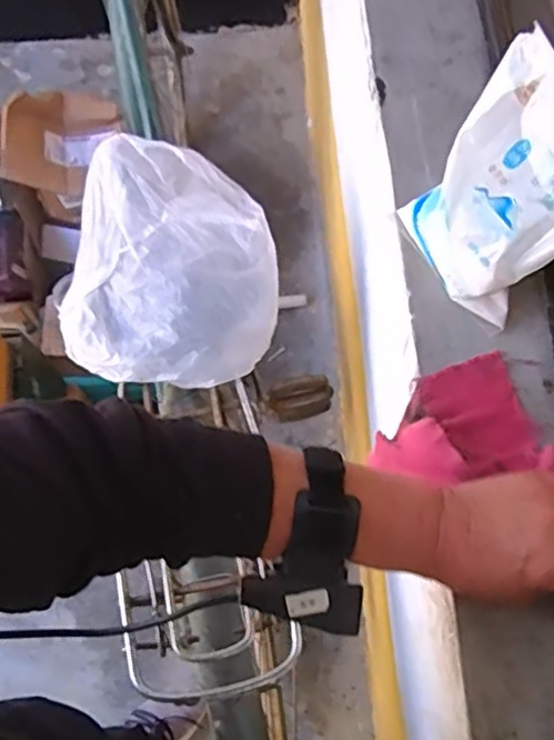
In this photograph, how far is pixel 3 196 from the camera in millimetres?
1395

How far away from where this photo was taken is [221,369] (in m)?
0.742

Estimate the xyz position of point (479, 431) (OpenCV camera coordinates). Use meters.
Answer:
(0.134, 0.041, 0.446)

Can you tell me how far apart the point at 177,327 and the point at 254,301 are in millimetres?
84

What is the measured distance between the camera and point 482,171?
1.499 feet

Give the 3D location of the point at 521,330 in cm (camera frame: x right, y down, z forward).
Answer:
(17.3, -2.7, 48.5)

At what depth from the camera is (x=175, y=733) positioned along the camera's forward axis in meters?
1.176

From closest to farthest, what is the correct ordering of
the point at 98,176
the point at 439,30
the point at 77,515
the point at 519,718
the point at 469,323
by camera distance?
the point at 77,515 < the point at 519,718 < the point at 469,323 < the point at 439,30 < the point at 98,176

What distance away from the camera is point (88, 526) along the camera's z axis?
306 mm

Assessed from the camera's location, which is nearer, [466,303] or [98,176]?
[466,303]

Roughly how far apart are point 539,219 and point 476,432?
0.453 feet

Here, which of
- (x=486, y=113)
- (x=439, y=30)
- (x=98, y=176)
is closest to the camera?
(x=486, y=113)

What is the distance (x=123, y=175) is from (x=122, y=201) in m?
0.026

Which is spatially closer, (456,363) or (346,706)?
(456,363)

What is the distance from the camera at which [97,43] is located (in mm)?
1970

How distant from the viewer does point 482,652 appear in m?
0.392

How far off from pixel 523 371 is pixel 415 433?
0.304 feet

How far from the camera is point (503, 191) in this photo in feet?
1.486

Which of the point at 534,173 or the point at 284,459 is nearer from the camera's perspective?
the point at 284,459

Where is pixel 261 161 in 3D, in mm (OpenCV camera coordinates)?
(-27, -464, 1709)

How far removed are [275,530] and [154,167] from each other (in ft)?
1.731

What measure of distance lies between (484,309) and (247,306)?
12.34 inches

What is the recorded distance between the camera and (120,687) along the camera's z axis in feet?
4.116
